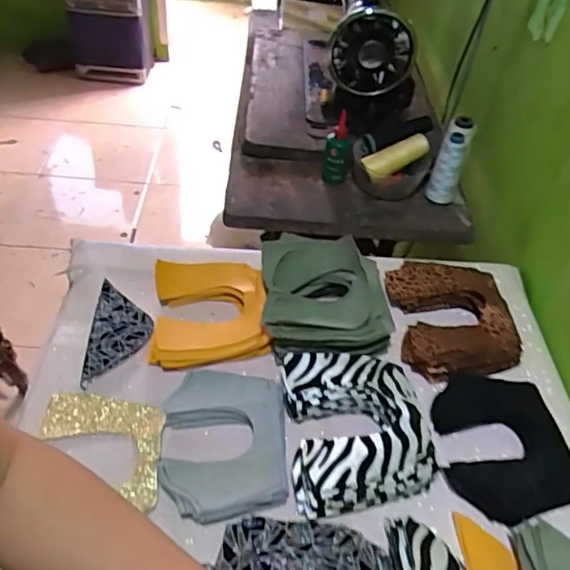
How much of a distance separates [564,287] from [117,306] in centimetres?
55.2

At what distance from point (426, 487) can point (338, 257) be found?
286 mm

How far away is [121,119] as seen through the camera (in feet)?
7.69

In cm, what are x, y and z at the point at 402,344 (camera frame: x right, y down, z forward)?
(14.6, 7.4, 70.7)

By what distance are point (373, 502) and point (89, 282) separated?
443 mm

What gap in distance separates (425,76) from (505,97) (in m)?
0.55

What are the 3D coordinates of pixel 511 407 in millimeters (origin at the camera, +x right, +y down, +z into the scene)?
(250, 135, 627)

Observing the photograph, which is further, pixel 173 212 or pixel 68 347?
pixel 173 212

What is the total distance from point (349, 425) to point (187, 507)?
0.20 meters

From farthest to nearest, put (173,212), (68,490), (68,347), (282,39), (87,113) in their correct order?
(87,113), (173,212), (282,39), (68,347), (68,490)

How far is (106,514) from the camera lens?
337 mm

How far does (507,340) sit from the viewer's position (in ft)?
2.23

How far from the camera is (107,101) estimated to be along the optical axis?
2387 mm

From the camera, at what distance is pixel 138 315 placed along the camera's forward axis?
69.0 cm

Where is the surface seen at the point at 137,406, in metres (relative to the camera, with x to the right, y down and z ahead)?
(-0.160, 0.132, 0.615)

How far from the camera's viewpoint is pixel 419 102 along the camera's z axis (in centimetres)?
106.7

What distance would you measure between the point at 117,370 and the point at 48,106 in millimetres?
2074

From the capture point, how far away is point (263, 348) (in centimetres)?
66.6

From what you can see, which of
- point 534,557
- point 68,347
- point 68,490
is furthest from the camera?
point 68,347

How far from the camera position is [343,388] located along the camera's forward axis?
1.964 ft

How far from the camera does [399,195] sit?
2.977ft

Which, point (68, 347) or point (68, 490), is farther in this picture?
point (68, 347)

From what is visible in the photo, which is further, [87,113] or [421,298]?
[87,113]
